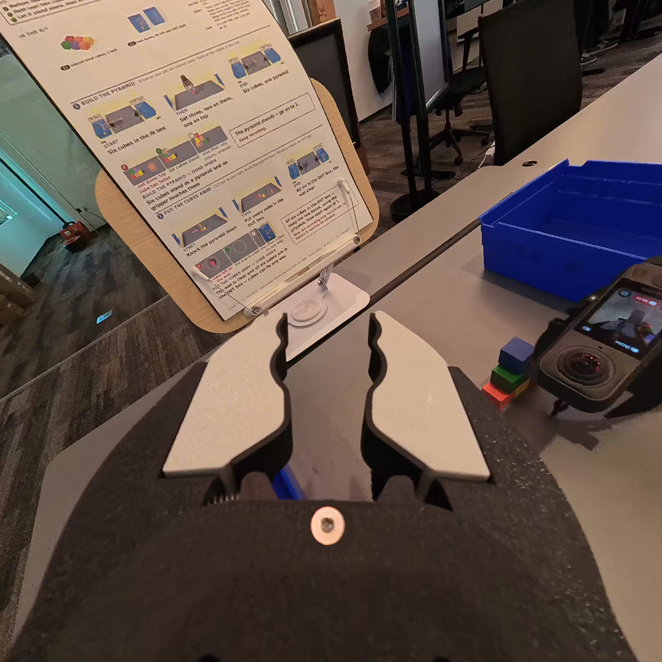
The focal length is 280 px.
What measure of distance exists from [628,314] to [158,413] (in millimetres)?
265

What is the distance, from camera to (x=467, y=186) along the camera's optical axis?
730mm

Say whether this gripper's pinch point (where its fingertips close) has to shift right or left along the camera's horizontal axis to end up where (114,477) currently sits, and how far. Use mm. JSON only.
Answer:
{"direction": "left", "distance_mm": 46}

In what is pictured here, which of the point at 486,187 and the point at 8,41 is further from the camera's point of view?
the point at 486,187

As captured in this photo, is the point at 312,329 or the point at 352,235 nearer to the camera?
the point at 352,235

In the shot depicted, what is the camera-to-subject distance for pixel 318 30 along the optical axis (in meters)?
0.722

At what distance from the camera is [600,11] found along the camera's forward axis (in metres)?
3.014

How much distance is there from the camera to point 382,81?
14.170ft

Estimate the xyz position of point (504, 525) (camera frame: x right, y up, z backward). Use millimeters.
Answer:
(33, -37, -54)

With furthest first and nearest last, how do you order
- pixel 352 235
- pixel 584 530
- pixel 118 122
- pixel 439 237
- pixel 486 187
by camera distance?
pixel 486 187 → pixel 439 237 → pixel 352 235 → pixel 118 122 → pixel 584 530

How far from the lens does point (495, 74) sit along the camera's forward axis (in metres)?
0.914

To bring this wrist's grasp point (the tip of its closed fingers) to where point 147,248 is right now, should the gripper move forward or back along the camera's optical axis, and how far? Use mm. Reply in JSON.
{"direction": "forward", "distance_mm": 194}

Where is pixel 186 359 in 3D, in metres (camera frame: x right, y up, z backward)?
(-0.941, -0.187, -1.802)

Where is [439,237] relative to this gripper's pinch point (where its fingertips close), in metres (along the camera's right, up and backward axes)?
(0.241, 0.199, -0.471)

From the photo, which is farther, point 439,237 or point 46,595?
point 439,237

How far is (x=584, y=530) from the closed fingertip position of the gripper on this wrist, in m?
0.310

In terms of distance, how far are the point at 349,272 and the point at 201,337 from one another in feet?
5.279

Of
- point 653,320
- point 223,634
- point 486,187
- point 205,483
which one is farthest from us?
point 486,187

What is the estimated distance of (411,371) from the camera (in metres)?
0.091

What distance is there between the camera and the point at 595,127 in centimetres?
79.2

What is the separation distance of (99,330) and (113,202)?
2906 mm

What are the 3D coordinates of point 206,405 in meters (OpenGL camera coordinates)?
(-0.034, -0.021, -0.077)

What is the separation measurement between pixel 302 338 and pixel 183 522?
47.5 cm

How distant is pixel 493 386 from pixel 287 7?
16.343ft

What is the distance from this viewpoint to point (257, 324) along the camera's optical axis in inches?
4.48

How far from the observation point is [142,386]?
5.787 ft

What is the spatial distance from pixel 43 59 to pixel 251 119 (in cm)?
21.0
